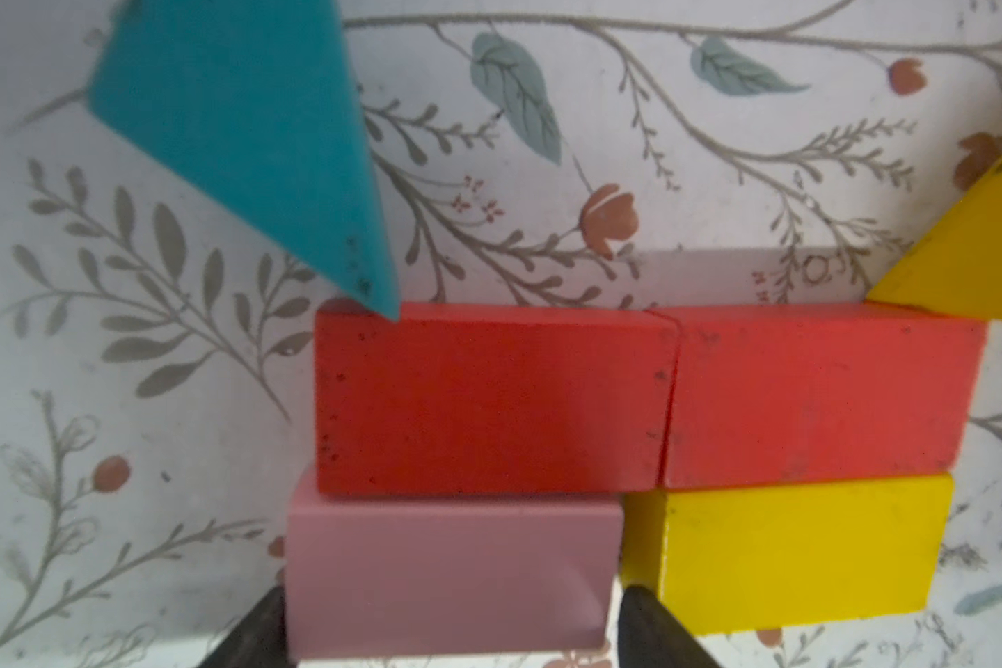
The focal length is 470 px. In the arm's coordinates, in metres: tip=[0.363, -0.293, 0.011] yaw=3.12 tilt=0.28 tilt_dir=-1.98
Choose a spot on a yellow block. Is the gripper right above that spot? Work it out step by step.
Yellow block: pixel (790, 554)
Where the gripper would land: (466, 611)
Offset right in the image ≈ 0.065 m
Offset up in the image ≈ 0.011 m
Image right, in the arm's axes = (cos(yaw), sin(yaw)) = (cos(3.12), sin(3.12)) = (-1.000, 0.022)
Image up, in the arm's axes = (-sin(yaw), cos(yaw)) = (-0.022, -1.000)
Move = offset right * image right + offset up * image up = 0.065 * (-1.000, 0.022) + 0.011 * (-0.022, -1.000) = (-0.065, -0.010) m
Goal = tip + move = (0.363, -0.293) + (-0.065, -0.010) = (0.298, -0.303) m
Distance to move = sqrt((-0.065)^2 + (-0.010)^2) = 0.066 m
Lined up (within 0.02 m)? 0.066 >= 0.02, so no
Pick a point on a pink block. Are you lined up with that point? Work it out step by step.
Pink block: pixel (449, 575)
Where the gripper would land: (466, 611)
Offset right in the image ≈ -0.003 m
Offset up in the image ≈ 0.016 m
Image right, in the arm's axes = (cos(yaw), sin(yaw)) = (cos(3.12), sin(3.12)) = (-1.000, 0.022)
Image up, in the arm's axes = (-sin(yaw), cos(yaw)) = (-0.022, -1.000)
Move = offset right * image right + offset up * image up = -0.003 * (-1.000, 0.022) + 0.016 * (-0.022, -1.000) = (0.003, -0.016) m
Goal = tip + move = (0.363, -0.293) + (0.003, -0.016) = (0.366, -0.309) m
Distance to move = sqrt(0.003^2 + (-0.016)^2) = 0.016 m
Lined up (within 0.02 m)? 0.016 < 0.02, so yes
